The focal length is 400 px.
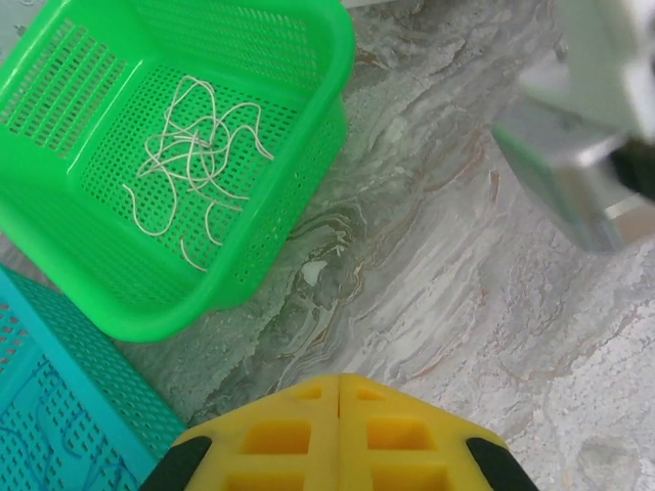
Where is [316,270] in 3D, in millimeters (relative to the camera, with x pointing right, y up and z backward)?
(-12, -19, -315)

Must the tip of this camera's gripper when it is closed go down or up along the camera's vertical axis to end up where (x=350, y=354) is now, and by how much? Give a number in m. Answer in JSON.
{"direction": "down", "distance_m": 0.042}

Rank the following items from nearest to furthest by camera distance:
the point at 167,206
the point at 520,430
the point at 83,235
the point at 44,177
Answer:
1. the point at 520,430
2. the point at 83,235
3. the point at 167,206
4. the point at 44,177

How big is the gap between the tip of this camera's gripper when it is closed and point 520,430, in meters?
0.194

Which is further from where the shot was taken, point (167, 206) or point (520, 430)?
point (167, 206)

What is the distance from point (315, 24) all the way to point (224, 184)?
0.161 metres

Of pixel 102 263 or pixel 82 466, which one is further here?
pixel 82 466

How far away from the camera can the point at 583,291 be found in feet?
0.800

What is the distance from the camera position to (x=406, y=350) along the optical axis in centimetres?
27.3

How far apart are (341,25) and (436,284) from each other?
181mm

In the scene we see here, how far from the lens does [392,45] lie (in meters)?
0.352

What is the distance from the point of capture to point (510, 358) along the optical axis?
0.248 m

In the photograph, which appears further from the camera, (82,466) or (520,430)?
(82,466)

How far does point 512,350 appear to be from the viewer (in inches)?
9.80

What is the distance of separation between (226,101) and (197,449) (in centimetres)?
39.5

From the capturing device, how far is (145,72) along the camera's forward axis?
0.465 metres

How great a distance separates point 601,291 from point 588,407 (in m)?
0.068

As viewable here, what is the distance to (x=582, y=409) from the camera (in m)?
0.227

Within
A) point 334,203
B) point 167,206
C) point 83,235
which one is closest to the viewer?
point 334,203

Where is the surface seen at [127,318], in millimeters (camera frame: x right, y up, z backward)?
(-126, -45, -245)

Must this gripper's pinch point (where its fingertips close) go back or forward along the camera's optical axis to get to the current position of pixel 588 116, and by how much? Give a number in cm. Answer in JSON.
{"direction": "back", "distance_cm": 3.0}

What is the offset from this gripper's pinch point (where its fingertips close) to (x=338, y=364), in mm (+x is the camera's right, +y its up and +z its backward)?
(3, -50, -194)

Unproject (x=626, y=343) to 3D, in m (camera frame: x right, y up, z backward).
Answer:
(0.169, -0.056, -0.228)

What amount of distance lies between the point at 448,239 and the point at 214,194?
8.38 inches

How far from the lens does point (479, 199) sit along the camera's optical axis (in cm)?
28.4

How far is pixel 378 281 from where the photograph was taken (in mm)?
294

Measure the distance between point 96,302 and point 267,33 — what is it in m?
0.238
